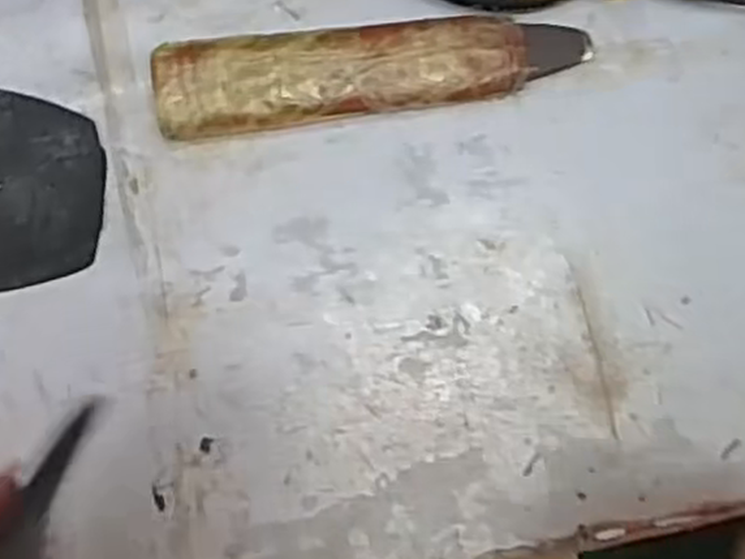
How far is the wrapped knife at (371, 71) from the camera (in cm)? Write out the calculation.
Opposite edges: (153, 95), (589, 38)
Actual size across the line of sight ≈ 19.1 cm
Apparent size = √((589 - 153)² + (95 - 38)²) = 440 px
Focal length ≈ 940 px
Depth = focal length · actual size / apparent size = 940 · 19.1 / 440 = 40.8 cm
